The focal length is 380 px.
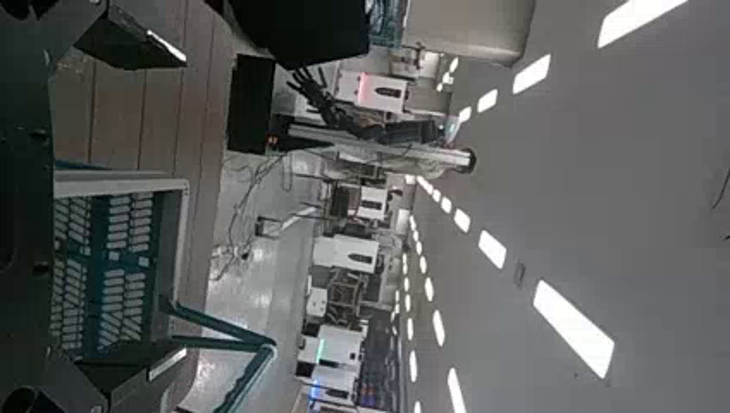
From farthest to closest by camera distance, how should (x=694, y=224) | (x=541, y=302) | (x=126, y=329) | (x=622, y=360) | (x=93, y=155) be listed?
(x=541, y=302) > (x=622, y=360) > (x=694, y=224) > (x=93, y=155) > (x=126, y=329)

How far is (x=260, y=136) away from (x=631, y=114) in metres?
2.517

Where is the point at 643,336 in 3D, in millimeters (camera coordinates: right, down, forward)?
(1601, 732, 2151)

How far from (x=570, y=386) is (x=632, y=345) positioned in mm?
708

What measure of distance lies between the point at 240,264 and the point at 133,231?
112.79 inches

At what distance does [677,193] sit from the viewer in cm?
209.0

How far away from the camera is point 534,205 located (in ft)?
12.630

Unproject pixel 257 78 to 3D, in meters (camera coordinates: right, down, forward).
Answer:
(-0.629, -0.761, 2.132)

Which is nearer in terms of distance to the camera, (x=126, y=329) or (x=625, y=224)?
(x=126, y=329)

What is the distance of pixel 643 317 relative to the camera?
217.6 cm

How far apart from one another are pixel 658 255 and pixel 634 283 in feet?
0.807

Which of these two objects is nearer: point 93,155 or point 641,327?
point 93,155

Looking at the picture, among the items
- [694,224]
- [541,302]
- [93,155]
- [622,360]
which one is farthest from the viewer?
[541,302]

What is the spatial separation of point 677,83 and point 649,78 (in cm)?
27.6

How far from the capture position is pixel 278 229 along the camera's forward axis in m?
3.550

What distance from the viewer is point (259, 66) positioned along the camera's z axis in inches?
83.53

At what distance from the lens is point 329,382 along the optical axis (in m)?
6.245

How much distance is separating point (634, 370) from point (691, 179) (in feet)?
3.728

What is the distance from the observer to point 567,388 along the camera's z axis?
2.744 metres

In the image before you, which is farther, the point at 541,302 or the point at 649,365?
the point at 541,302

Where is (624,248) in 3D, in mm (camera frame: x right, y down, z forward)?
(1689, 250, 2439)

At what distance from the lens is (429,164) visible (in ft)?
9.001

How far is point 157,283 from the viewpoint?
36.7cm
